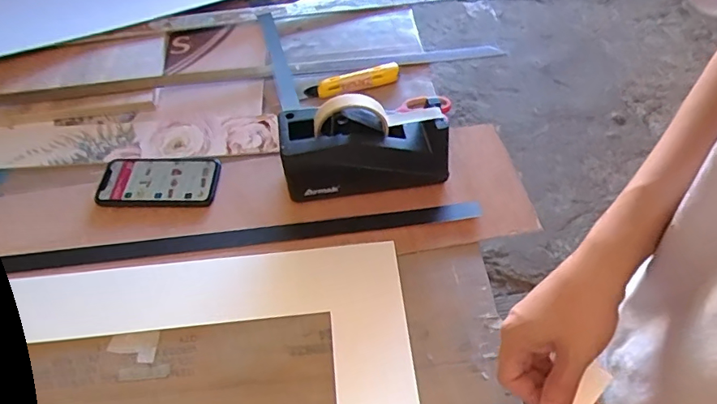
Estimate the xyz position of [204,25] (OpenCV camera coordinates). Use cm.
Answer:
(-26.2, -30.1, 84.7)

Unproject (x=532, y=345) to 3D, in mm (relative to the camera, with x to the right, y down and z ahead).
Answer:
(131, 108, 375)

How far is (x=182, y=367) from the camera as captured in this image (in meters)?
0.515

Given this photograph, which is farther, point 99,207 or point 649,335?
point 99,207

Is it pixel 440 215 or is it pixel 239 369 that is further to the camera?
pixel 440 215

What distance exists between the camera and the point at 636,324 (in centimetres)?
41.8

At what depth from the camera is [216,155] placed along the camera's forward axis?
68.2 cm

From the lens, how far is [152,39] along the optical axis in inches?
32.43

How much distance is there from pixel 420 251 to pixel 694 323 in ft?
1.013

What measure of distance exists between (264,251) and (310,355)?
0.137 metres

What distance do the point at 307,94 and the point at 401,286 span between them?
35.4 centimetres

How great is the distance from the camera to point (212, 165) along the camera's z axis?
2.170ft

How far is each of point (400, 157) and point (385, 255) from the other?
0.116 m

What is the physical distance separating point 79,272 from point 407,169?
404 millimetres

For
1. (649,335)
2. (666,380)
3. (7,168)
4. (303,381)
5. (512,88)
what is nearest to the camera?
(666,380)

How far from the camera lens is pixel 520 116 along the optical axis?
1.769 metres

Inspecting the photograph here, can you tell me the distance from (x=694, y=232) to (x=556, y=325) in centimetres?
11.0

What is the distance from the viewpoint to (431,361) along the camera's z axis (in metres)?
0.510

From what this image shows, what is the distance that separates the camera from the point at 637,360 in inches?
15.29

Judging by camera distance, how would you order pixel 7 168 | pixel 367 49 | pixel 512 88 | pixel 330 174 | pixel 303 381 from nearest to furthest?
pixel 303 381
pixel 330 174
pixel 7 168
pixel 367 49
pixel 512 88

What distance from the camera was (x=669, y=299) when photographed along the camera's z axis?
362 millimetres

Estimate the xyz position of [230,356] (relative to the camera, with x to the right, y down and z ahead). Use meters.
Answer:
(-0.133, 0.161, 0.519)
